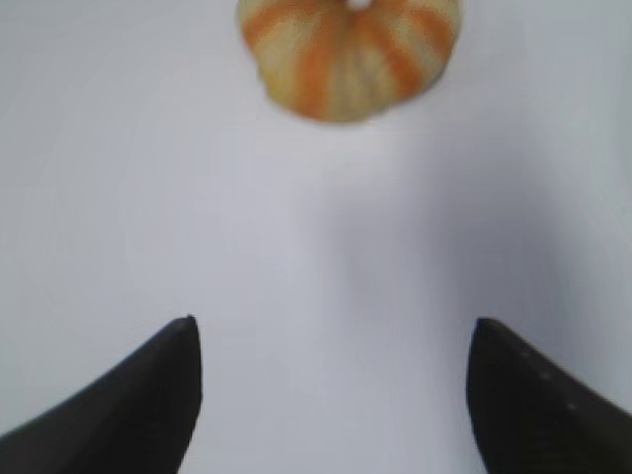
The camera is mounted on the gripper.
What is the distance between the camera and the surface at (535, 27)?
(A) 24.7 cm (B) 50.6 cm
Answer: (A)
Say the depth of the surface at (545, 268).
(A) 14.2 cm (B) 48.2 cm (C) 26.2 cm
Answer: (C)
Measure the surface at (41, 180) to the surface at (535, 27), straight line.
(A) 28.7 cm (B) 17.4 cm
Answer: (A)
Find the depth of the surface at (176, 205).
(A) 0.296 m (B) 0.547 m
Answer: (A)
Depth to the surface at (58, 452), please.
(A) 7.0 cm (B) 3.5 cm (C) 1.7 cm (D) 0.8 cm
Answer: (A)
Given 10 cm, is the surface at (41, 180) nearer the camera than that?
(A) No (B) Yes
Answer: (A)
